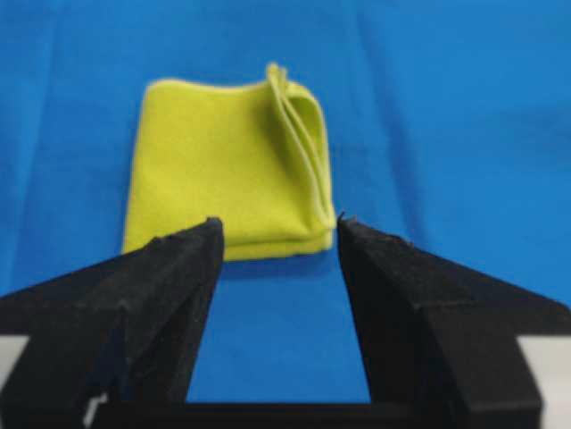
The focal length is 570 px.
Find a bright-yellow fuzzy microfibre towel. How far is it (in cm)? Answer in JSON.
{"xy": [236, 154], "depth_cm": 38.4}
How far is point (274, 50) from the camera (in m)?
0.461
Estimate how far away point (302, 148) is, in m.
0.358
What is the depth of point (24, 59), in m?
0.486
